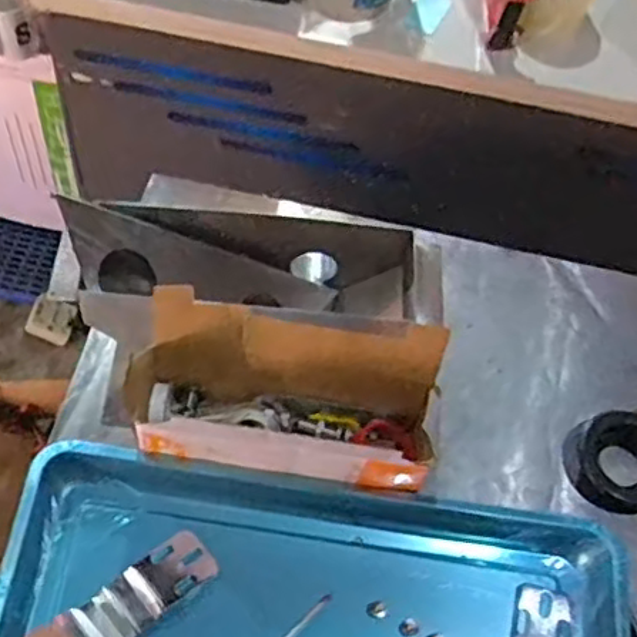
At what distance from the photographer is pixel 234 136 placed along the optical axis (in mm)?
1186

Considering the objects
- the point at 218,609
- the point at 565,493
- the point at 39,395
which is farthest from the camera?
the point at 39,395

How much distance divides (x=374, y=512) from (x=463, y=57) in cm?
61.0

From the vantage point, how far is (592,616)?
0.781 metres

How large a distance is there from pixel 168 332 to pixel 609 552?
480 mm

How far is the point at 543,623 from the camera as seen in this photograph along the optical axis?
0.781 meters

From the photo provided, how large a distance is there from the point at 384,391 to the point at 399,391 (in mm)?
16

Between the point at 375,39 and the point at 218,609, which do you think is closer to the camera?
the point at 218,609

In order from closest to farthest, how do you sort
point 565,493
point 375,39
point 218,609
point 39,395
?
point 218,609
point 565,493
point 375,39
point 39,395

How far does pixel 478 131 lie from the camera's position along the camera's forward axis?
108.1 cm

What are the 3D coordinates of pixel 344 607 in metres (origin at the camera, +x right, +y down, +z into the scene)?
(0.025, 0.285, 0.763)

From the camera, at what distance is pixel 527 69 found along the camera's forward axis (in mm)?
1044

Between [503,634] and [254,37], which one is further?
[254,37]

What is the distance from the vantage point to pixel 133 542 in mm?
767

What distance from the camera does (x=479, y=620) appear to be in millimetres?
776

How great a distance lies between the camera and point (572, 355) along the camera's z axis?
0.981 meters

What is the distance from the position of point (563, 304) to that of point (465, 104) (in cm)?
28.0

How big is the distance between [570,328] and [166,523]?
54.5 centimetres

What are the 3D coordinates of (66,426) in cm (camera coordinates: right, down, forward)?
(-28.2, 12.1, 85.6)

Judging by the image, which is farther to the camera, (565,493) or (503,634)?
(565,493)

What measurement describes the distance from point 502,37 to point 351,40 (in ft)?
0.614

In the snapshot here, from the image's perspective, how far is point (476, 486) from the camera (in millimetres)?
859

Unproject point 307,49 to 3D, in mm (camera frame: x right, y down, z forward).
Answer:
(-19, -337, 1058)
